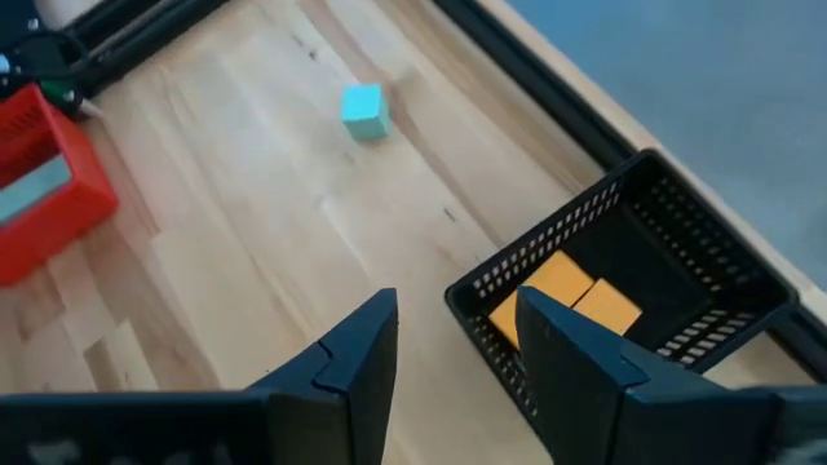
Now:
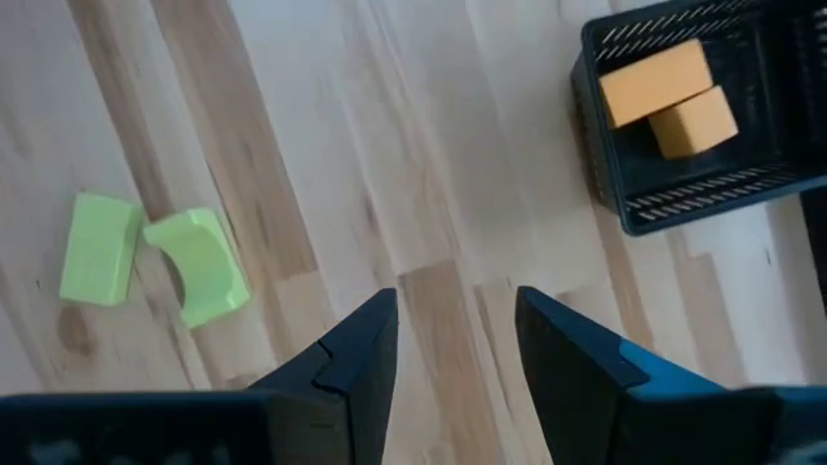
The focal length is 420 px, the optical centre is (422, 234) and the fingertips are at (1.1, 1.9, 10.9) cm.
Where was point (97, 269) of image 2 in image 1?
out of view
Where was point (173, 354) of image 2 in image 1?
out of view
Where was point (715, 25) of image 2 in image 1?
[577, 226]
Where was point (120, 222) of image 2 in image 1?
out of view
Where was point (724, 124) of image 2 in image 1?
[626, 310]
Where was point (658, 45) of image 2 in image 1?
[533, 263]
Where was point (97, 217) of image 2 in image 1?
out of view
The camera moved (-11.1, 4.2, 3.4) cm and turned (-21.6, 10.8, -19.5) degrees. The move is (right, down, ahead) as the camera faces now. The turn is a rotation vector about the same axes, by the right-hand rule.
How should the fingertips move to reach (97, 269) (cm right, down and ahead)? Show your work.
In image 1: out of view, so can't triangulate
Estimated depth ~ 23.7 cm
Right of the camera ~ -18.6 cm
Down from the camera ~ 2.0 cm
Offset = (right, down, depth) - fingertips = (-18.6, 2.0, 23.7) - (1.1, 1.9, 10.9) = (-19.7, 0.1, 12.8) cm
Would closing now pinch that exact spot? no
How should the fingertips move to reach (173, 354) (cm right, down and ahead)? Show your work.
In image 1: out of view, so can't triangulate
Estimated depth ~ 25.9 cm
Right of the camera ~ -15.6 cm
Down from the camera ~ 7.5 cm
Offset = (right, down, depth) - fingertips = (-15.6, 7.5, 25.9) - (1.1, 1.9, 10.9) = (-16.7, 5.6, 15.0) cm
Would closing now pinch that exact spot? no
